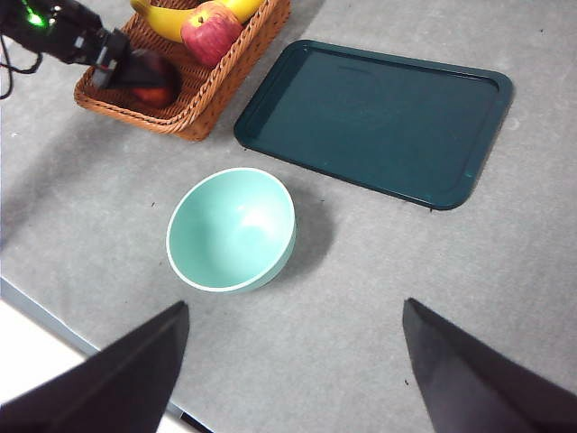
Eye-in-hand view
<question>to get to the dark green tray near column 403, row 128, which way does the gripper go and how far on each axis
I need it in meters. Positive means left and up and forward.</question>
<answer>-0.110, 0.004, 0.316</answer>
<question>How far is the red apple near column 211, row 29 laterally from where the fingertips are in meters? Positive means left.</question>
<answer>0.096</answer>
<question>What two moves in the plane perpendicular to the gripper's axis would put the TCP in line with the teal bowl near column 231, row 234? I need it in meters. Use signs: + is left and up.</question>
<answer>0.064, -0.091</answer>
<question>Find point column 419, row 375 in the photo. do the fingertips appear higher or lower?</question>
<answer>higher</answer>
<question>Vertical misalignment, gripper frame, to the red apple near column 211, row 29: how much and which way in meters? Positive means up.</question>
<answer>0.101</answer>
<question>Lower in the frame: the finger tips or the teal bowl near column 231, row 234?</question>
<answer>the finger tips</answer>
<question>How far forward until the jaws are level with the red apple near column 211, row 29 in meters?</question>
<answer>0.406</answer>
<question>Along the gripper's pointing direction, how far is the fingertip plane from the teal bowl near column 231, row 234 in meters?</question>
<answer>0.264</answer>
